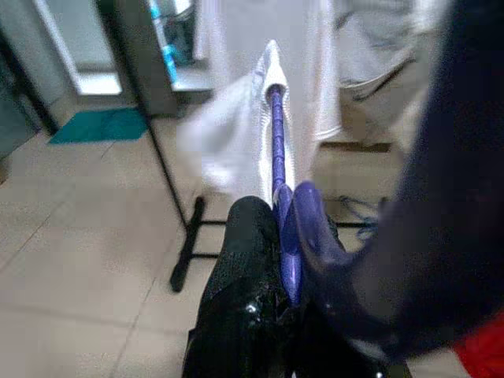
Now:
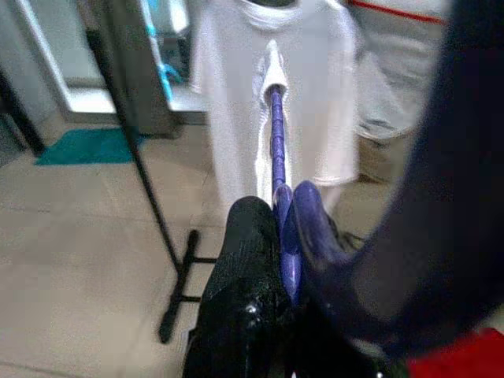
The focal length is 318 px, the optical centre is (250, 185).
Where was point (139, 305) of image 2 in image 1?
[150, 263]
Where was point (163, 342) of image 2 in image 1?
[175, 291]
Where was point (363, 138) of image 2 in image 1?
[342, 91]
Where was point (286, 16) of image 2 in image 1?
out of view
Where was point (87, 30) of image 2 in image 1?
[97, 1]
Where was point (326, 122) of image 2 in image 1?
[307, 74]
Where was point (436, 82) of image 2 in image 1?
on the gripper
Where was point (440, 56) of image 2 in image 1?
on the gripper
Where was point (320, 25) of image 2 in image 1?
out of view
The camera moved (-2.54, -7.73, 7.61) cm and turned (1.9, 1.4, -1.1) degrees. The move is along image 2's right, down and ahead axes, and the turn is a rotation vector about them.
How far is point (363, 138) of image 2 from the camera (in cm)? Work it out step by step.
In image 1: (342, 91)
Lens distortion: small
Corrected for the turn = (342, 91) rotated by (-1.9, -1.4, 1.1) degrees = (335, 105)
Parallax in y = 105 - 138 = -33 px
Pixels from centre = 105 - 185 = -80 px
Depth = (focal length * move down - pixels from centre * move ahead) / parallax = (318 * (-7.73) - (-80) * 7.61) / (-33) = (-2458.14 - (-608.8)) / (-33) = -1849.34 / (-33) = 56.0 cm
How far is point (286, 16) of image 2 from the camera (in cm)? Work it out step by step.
In image 1: out of view, so can't triangulate
Depth: about 44.7 cm
